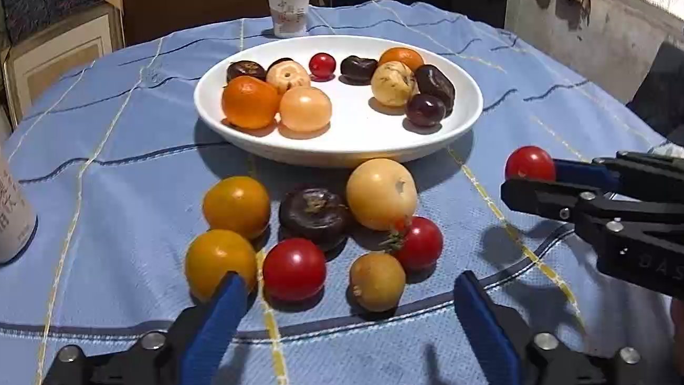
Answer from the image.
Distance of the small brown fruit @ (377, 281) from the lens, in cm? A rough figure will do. I'd estimate 14cm.
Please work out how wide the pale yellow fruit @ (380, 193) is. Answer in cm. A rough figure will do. Close to 4cm.
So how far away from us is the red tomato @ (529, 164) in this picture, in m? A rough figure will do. Maybe 0.15m.
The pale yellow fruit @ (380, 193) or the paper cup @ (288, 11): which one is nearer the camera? Should be the pale yellow fruit.
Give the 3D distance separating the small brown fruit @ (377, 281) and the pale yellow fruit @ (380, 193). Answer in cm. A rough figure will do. I'd say 5cm.
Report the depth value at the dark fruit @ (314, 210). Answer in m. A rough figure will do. The depth is 0.17m.
